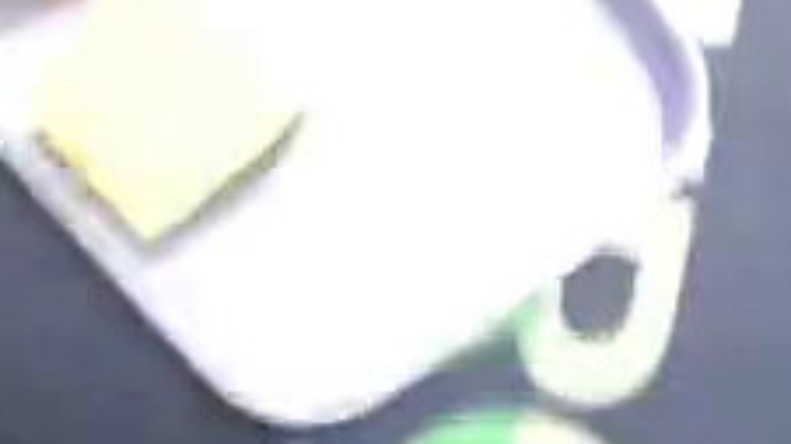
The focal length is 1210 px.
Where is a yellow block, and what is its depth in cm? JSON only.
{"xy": [159, 106], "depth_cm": 16.9}
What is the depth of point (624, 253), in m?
0.187
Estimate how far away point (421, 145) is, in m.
0.179
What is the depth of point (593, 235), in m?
0.182
